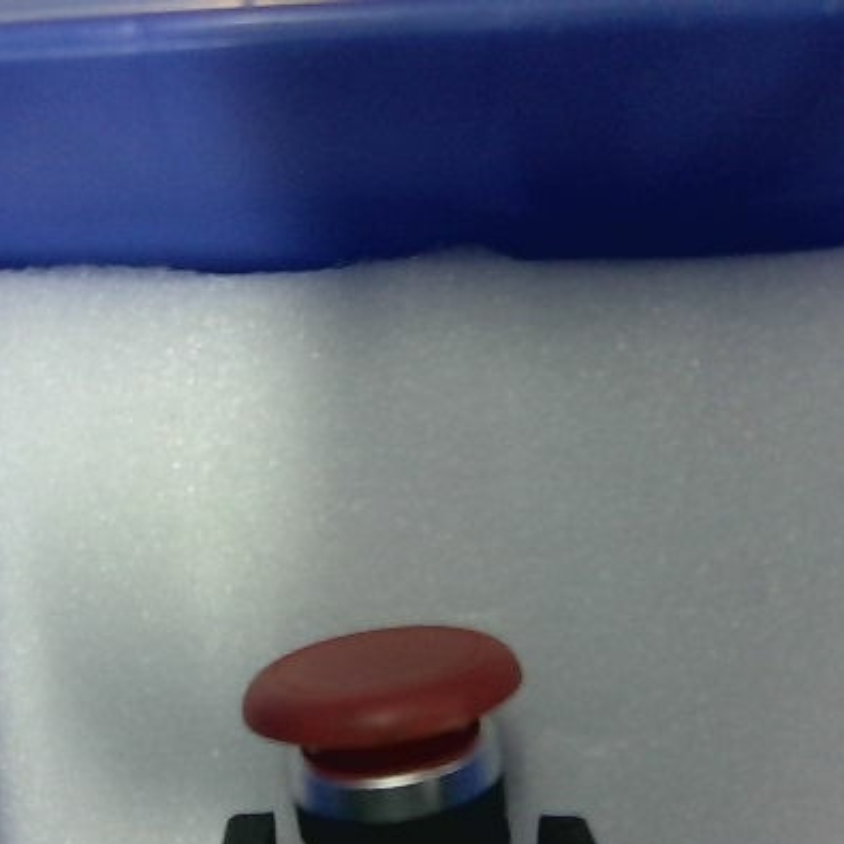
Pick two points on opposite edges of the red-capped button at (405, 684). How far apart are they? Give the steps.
True size ≈ 3.9 cm
Endpoints: (245, 708), (520, 668)
Apparent size = √((520 − 245)² + (708 − 668)²) = 278 px
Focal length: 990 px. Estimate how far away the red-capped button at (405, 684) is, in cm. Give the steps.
Depth = focal length × true size ÷ apparent size = 990 × 3.9 ÷ 278 = 13.9 cm
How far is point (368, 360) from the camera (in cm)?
16.1
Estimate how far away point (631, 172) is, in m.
0.144
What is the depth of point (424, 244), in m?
0.159
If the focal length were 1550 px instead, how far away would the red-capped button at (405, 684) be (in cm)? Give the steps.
Depth = focal length × true size ÷ apparent size = 1550 × 3.9 ÷ 278 = 21.7 cm
